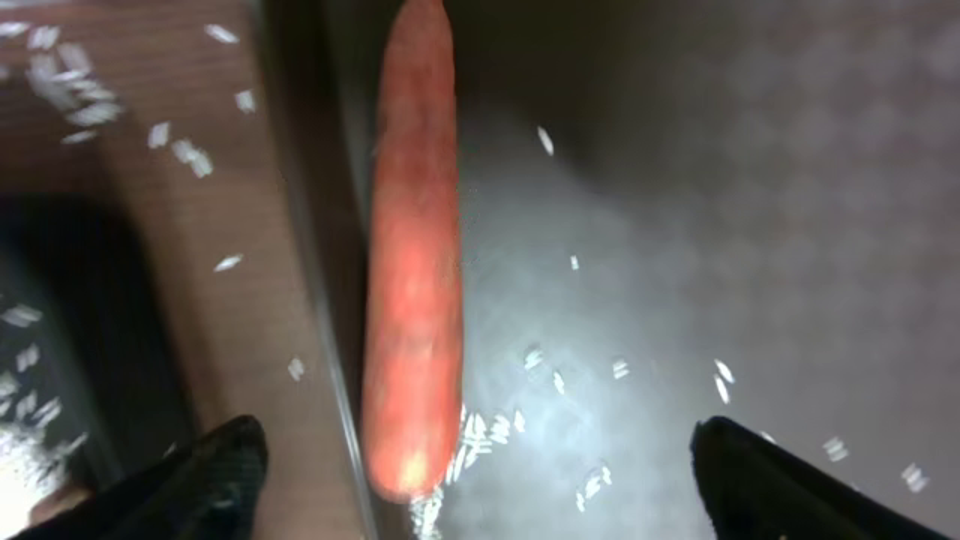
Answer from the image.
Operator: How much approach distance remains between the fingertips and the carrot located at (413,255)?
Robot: around 3.9cm
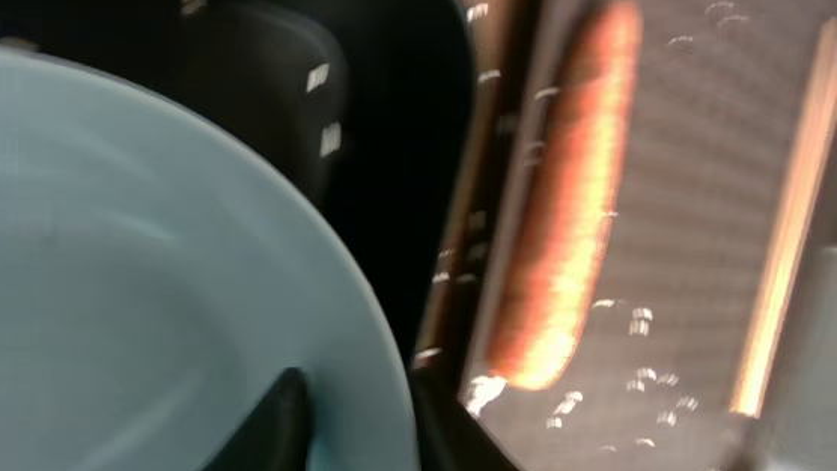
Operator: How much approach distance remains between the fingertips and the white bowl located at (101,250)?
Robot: around 1.5cm
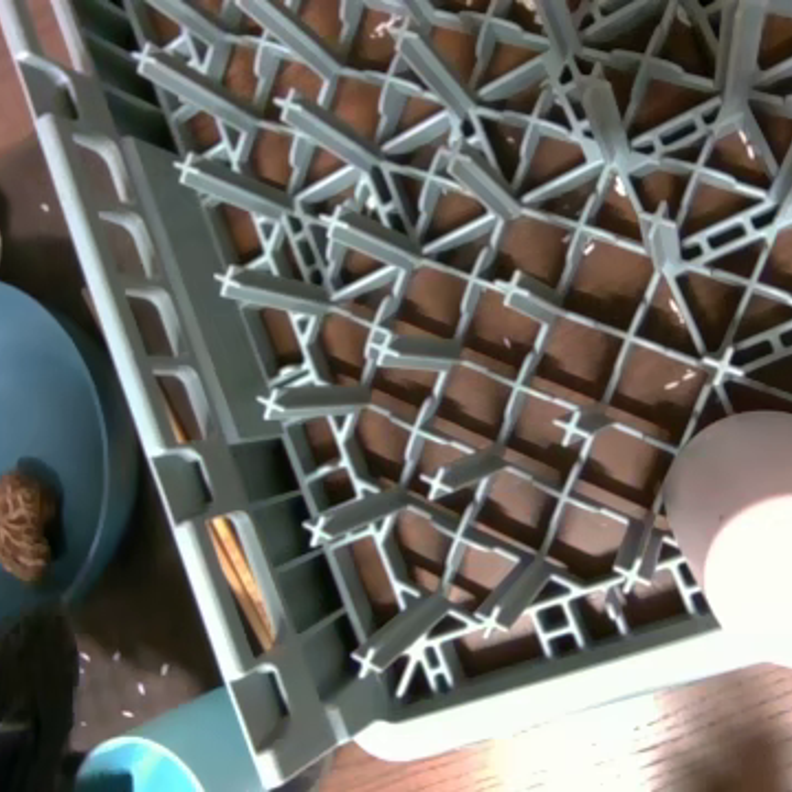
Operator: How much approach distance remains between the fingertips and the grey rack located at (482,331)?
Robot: around 25.1cm
